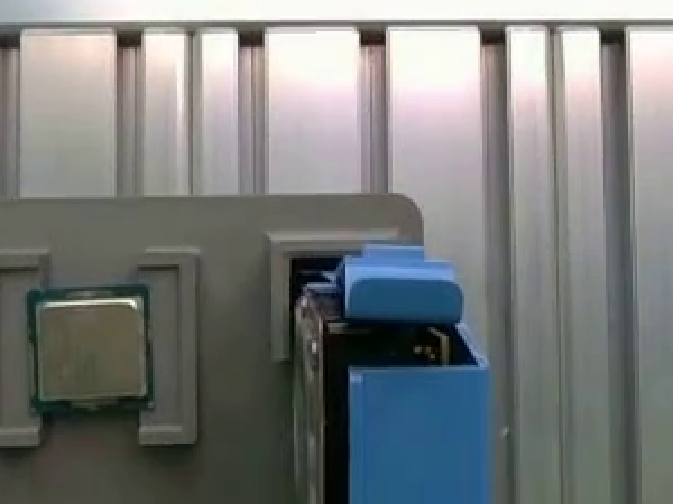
- the point at x=254, y=198 observed depth: 27.7 centimetres
- dist the disk at x=413, y=451 to the point at x=254, y=198: 16.0 centimetres
- the disk at x=413, y=451 depth (from camera): 12.9 centimetres
- camera depth of the point at x=391, y=451: 12.9 centimetres
